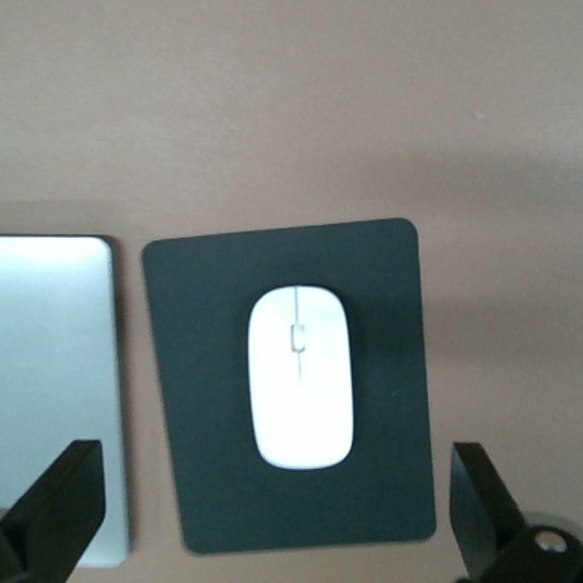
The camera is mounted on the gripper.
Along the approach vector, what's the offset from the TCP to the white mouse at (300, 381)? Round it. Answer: approximately 7 inches
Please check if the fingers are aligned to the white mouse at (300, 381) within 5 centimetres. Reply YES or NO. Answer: YES
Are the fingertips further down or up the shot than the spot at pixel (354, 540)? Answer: up
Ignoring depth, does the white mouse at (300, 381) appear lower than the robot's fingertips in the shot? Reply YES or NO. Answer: NO
